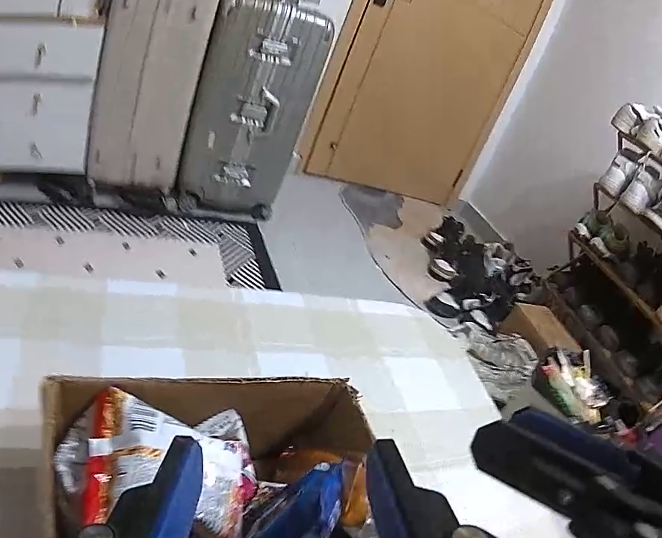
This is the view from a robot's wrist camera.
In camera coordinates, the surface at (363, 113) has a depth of 8 ft.
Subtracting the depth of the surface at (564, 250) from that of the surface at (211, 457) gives -7 ft.
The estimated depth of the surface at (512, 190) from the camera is 10 ft.
